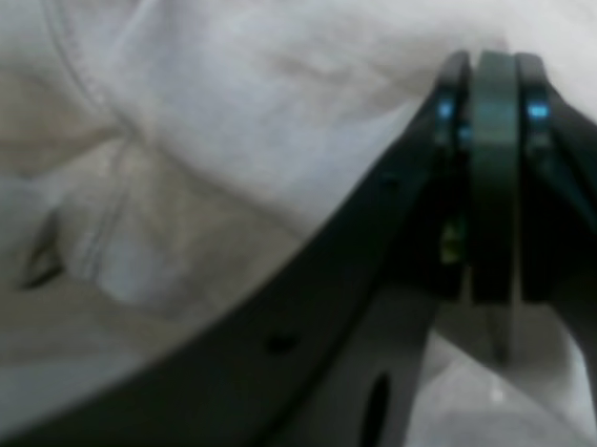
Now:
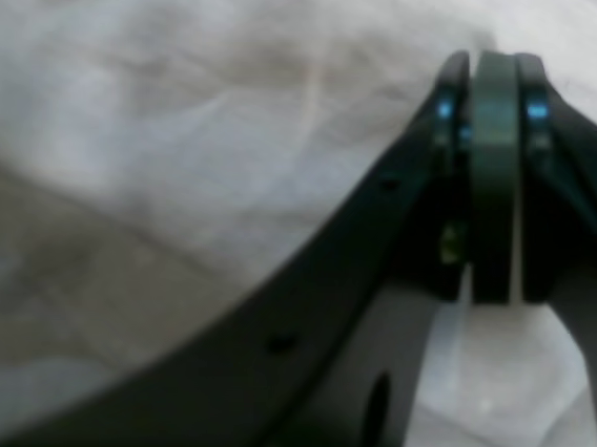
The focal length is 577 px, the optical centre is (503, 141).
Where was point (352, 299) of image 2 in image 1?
on the gripper
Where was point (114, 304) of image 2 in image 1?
hidden
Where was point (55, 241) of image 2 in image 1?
[221, 249]
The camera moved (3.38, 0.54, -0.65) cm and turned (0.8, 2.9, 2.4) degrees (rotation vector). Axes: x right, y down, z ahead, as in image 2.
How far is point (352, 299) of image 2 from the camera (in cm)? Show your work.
In image 1: it moves with the camera, so can't triangulate
Estimated depth ≈ 6.3 cm
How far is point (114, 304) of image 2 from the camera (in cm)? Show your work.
In image 1: hidden, so can't triangulate
Estimated depth ≈ 13.3 cm
